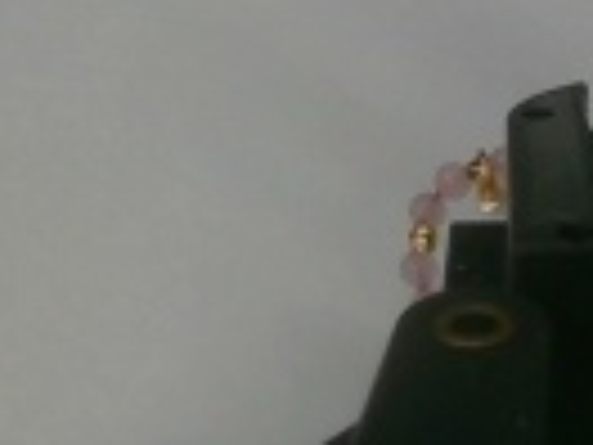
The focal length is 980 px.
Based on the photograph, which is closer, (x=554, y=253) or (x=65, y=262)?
(x=554, y=253)

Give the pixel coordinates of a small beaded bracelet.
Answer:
(446, 213)

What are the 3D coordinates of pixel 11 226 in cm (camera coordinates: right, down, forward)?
(-4.9, 0.0, 19.0)

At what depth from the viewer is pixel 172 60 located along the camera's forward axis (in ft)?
0.651

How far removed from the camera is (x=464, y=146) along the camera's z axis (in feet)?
0.575

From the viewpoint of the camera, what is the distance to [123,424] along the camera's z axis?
0.169 meters

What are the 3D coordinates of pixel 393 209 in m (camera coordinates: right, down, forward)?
(0.017, -0.002, 0.174)

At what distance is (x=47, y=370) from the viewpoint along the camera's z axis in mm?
177

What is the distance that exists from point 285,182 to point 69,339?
44mm

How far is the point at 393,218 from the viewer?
0.173 metres

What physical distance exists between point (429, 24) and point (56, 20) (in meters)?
0.076

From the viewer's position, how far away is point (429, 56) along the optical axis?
0.608 feet

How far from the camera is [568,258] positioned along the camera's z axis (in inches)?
2.76

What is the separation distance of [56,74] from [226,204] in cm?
4.8

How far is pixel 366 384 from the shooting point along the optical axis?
162 millimetres

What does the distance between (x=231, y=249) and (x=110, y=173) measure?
29mm
